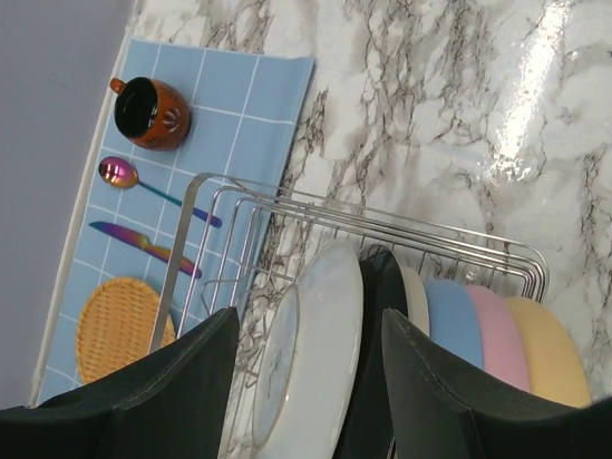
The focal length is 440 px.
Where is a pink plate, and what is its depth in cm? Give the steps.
Pixel: (504, 355)
Endpoints: (482, 342), (518, 334)
Span in pixels = √((518 - 482)² + (342 - 334)²) = 37 px
True span ≈ 2.1 cm
Depth = focal length · true span / span in pixels = 440 · 2.1 / 37 = 25.0 cm
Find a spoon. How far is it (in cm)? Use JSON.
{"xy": [117, 172], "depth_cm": 56.9}
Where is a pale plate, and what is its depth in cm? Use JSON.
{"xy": [308, 370], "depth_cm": 27.2}
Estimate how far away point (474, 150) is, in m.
0.398
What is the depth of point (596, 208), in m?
0.355
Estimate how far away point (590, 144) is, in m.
0.358
